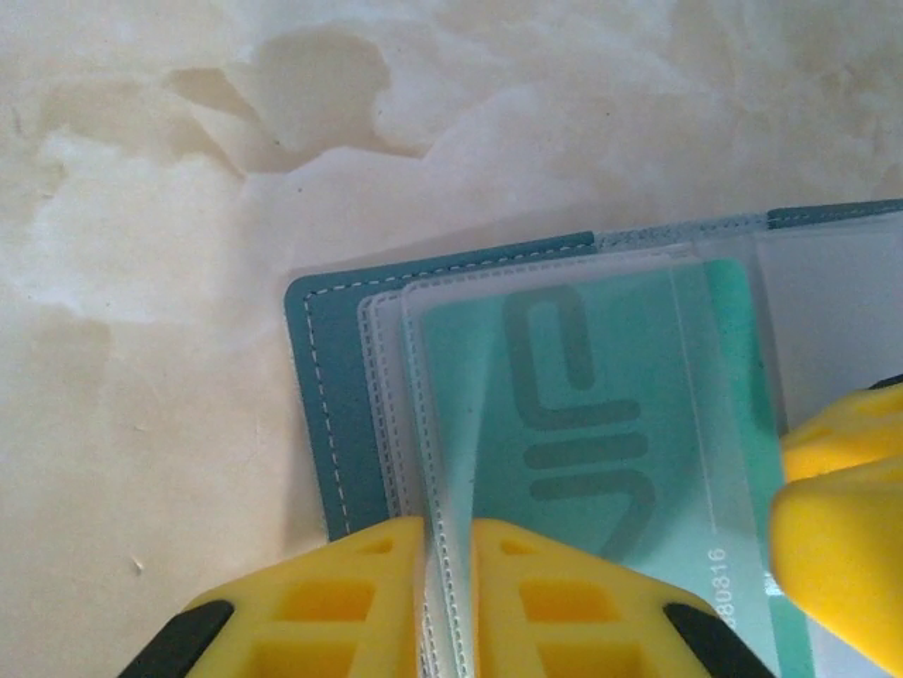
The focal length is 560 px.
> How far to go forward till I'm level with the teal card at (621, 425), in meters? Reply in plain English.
Along the tool axis, the teal card at (621, 425) sits beyond the tool tip by 0.010 m.
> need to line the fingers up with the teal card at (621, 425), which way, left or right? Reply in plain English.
The lateral correction needed for the teal card at (621, 425) is to the right.
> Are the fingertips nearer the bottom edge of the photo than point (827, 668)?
No.
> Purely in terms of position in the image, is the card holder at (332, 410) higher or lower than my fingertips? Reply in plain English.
In the image, the card holder at (332, 410) appears higher than the fingertips.
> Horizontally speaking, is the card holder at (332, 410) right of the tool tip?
no
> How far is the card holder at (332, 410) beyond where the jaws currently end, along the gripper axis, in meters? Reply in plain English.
In the gripper's forward direction, the gap from the tips to the card holder at (332, 410) measures 0.011 m.
